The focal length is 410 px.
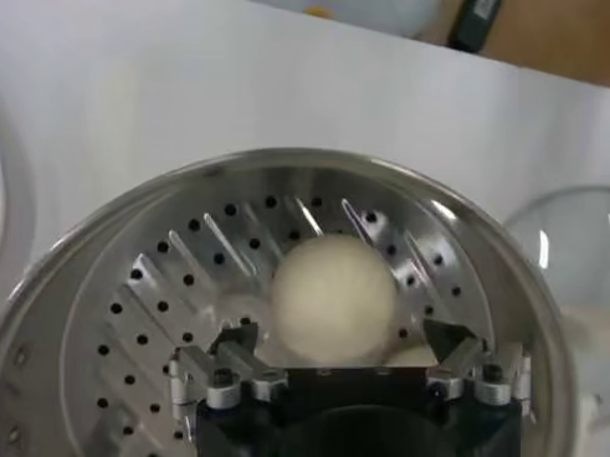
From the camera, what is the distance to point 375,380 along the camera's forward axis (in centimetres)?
15.6

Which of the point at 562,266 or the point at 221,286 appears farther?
the point at 562,266

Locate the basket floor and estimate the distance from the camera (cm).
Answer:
(173, 311), 25.3 cm

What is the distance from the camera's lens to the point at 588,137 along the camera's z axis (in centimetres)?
42.0

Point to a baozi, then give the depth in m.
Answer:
(332, 297), 0.214 m

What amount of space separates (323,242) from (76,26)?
0.984 ft

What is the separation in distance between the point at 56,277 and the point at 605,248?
507 mm

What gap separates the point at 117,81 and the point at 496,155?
0.37m

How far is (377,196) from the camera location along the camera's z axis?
251 mm

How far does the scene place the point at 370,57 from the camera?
0.39m

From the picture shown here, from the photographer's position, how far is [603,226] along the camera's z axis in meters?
0.43

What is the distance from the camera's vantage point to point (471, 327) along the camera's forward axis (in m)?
0.27

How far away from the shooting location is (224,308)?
25.5 cm

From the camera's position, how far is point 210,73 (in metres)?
0.38

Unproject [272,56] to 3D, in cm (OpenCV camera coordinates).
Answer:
(-2.9, -15.8, 38.0)

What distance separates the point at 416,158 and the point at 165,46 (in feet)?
0.83

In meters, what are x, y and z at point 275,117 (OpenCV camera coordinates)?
(-0.027, -0.104, 0.388)

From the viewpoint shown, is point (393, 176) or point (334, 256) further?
point (334, 256)
